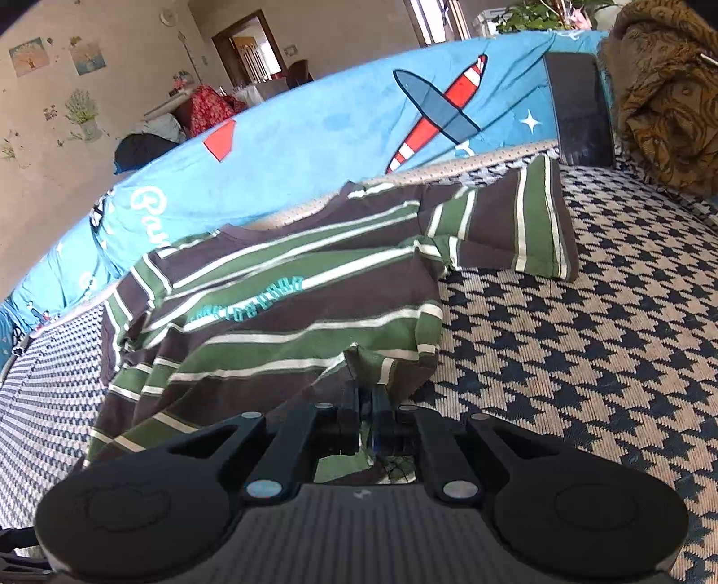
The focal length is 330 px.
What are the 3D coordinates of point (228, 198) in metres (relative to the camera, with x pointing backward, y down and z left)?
(-0.438, -0.164, 0.192)

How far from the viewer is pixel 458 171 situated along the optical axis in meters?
0.36

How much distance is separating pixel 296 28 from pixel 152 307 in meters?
4.37

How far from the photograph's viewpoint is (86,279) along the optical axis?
0.55m

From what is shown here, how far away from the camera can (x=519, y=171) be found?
259mm

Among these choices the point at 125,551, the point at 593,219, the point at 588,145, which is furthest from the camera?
the point at 588,145

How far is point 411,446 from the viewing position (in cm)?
8.7

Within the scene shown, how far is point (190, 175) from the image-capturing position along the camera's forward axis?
1.410 ft

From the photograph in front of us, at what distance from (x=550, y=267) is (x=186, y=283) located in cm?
39.8

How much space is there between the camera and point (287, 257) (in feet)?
1.05

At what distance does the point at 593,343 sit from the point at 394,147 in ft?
1.09

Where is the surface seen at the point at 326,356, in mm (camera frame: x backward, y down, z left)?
(-213, 29, 22)

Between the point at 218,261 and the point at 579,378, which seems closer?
the point at 579,378

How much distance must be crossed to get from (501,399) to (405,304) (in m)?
0.09

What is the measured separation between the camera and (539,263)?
0.20 m

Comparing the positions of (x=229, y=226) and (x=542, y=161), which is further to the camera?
(x=229, y=226)

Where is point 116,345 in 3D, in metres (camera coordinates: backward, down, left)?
(-0.354, 0.044, 0.323)

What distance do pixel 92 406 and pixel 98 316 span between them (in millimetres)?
268

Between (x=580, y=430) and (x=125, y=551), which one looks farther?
(x=580, y=430)

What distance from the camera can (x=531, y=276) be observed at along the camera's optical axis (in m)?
0.20

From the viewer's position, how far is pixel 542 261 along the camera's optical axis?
7.70 inches

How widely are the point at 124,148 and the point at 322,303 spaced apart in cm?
218.5

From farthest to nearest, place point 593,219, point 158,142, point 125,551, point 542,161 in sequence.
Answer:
point 158,142
point 542,161
point 593,219
point 125,551
